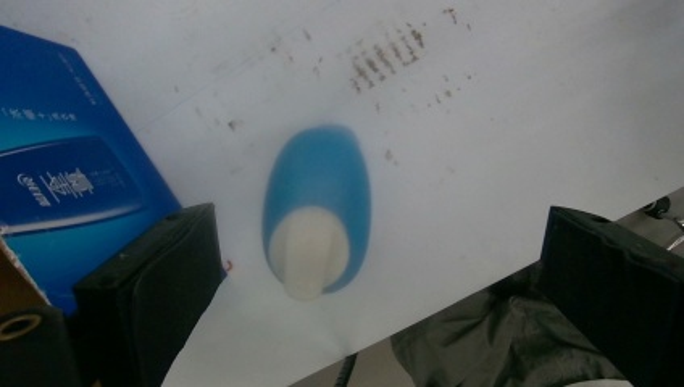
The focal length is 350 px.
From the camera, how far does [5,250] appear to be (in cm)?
17.4

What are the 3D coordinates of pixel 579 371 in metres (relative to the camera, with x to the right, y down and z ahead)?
(0.306, 0.229, 0.447)

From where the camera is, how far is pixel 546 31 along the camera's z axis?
0.298 metres

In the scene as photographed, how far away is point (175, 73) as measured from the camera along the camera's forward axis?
0.310 metres

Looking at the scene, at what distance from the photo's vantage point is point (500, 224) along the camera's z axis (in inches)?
13.08

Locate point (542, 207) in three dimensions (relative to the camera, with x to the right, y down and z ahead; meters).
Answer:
(0.189, 0.013, 0.328)

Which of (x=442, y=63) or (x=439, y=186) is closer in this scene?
(x=442, y=63)

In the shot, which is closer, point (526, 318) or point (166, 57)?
point (166, 57)

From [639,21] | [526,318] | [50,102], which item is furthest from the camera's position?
[526,318]

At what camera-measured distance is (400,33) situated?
30.0 cm

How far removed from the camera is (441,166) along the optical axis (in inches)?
12.67

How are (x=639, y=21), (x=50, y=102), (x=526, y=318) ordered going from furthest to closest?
(x=526, y=318) → (x=639, y=21) → (x=50, y=102)

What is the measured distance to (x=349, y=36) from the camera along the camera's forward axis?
30.1 centimetres

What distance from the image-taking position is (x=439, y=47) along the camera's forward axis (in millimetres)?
301

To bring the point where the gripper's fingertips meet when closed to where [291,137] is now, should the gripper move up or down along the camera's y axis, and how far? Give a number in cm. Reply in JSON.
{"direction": "up", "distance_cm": 5.8}

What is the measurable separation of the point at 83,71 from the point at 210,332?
0.270 m

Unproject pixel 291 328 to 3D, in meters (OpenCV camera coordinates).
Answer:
(-0.052, 0.138, 0.358)

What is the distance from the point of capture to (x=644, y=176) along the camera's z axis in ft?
1.053

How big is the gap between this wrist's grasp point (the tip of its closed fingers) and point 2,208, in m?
0.199

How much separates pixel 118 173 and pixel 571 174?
39.1cm

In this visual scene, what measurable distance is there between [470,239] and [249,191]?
0.215 metres

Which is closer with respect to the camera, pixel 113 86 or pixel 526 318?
pixel 113 86

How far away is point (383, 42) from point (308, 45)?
0.211 feet

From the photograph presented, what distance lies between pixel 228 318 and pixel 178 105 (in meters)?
0.214

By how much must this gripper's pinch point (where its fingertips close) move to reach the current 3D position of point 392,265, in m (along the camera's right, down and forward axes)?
(0.040, 0.062, 0.229)

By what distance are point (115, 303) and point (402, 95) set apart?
0.288 m

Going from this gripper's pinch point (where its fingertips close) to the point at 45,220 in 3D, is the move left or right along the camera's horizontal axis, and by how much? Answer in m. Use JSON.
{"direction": "left", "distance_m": 0.181}
